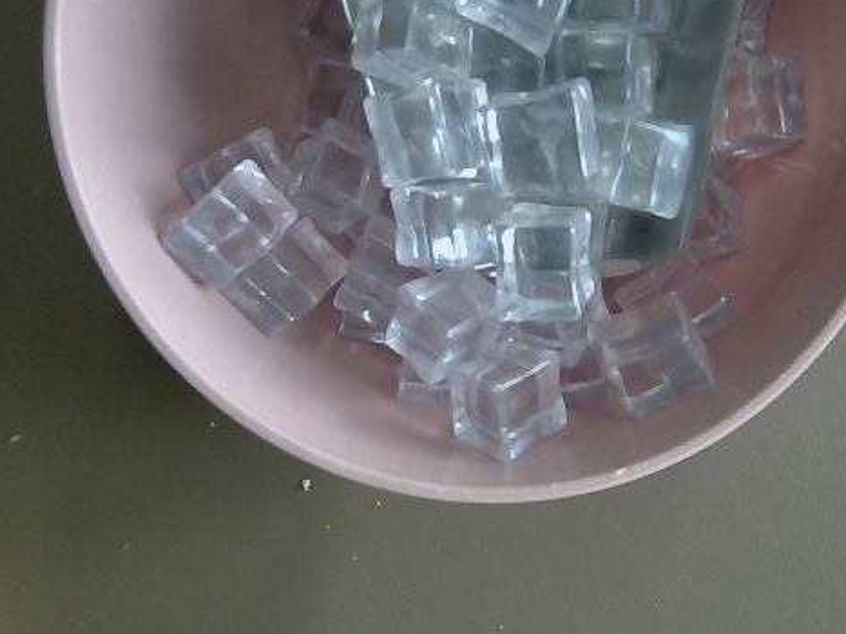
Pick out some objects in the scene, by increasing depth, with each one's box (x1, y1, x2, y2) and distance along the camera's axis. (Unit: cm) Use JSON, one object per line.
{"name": "clear plastic ice cube", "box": [487, 80, 603, 201], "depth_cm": 19.4}
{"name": "clear plastic ice cube", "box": [600, 118, 697, 219], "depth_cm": 19.6}
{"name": "clear plastic ice cube", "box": [364, 78, 491, 187], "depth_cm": 19.7}
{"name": "clear plastic ice cube", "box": [493, 203, 600, 322], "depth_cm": 20.1}
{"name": "clear plastic ice cube", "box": [551, 29, 656, 116], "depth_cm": 20.2}
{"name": "clear plastic ice cube", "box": [391, 179, 502, 268], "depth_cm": 20.4}
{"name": "clear plastic ice cube", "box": [449, 342, 567, 462], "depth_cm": 20.6}
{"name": "clear plastic ice cube", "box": [386, 268, 500, 384], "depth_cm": 20.6}
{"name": "clear plastic ice cube", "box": [600, 293, 714, 417], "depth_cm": 21.4}
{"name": "clear plastic ice cube", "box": [161, 161, 297, 288], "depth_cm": 21.6}
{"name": "clear plastic ice cube", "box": [223, 217, 348, 335], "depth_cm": 22.5}
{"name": "clear plastic ice cube", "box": [614, 254, 741, 339], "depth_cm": 22.6}
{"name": "clear plastic ice cube", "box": [333, 216, 424, 342], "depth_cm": 22.8}
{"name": "clear plastic ice cube", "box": [290, 120, 382, 234], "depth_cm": 22.8}
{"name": "clear plastic ice cube", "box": [714, 56, 806, 159], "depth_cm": 23.2}
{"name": "clear plastic ice cube", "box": [178, 127, 284, 203], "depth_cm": 23.7}
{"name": "clear plastic ice cube", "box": [688, 176, 745, 261], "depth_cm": 24.6}

